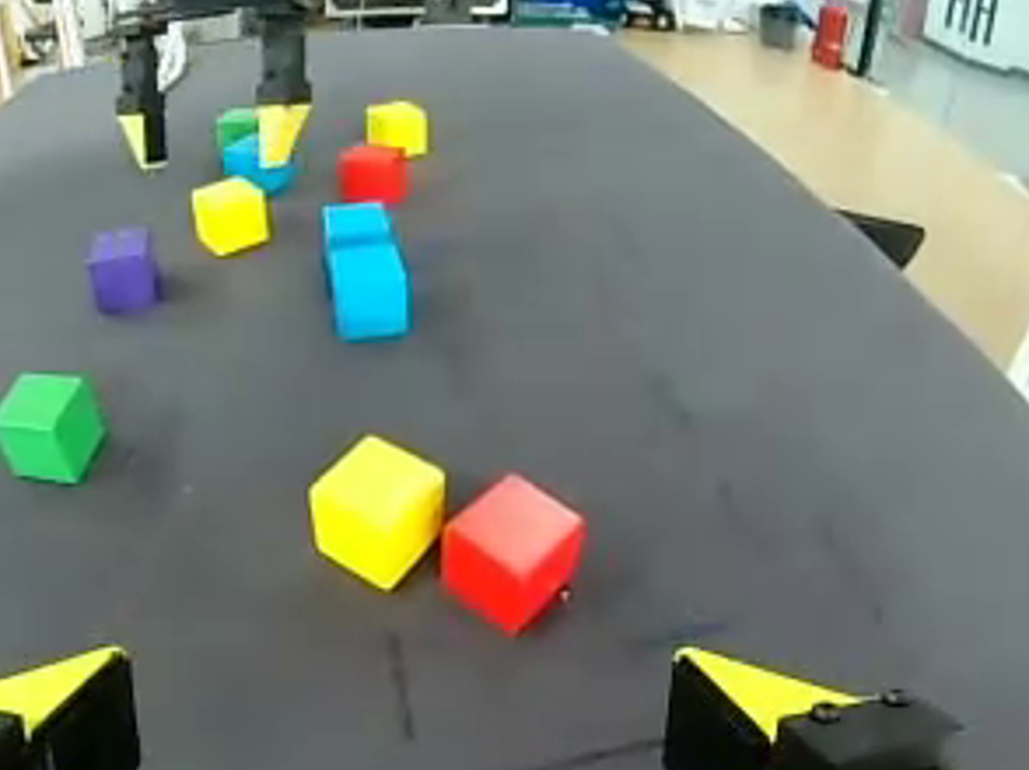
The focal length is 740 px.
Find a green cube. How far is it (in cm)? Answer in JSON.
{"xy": [50, 428], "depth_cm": 23.9}
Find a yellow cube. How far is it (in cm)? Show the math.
Location: (379, 505)
Edges: (345, 564), (408, 455)
Apparent span = √((408 − 345)² + (564 − 455)²) = 126 px
Real span ≈ 4.0 cm
Depth = focal length × real span / apparent span = 740 × 4.0 / 126 = 23.5 cm
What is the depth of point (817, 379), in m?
0.309
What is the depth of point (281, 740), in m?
0.188
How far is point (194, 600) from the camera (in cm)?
22.3
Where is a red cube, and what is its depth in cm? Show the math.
Location: (519, 540)
Edges: (472, 608), (548, 494)
Apparent span = √((548 − 472)² + (608 − 494)²) = 137 px
Real span ≈ 4.1 cm
Depth = focal length × real span / apparent span = 740 × 4.1 / 137 = 22.1 cm
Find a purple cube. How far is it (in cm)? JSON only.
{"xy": [120, 267], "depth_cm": 33.0}
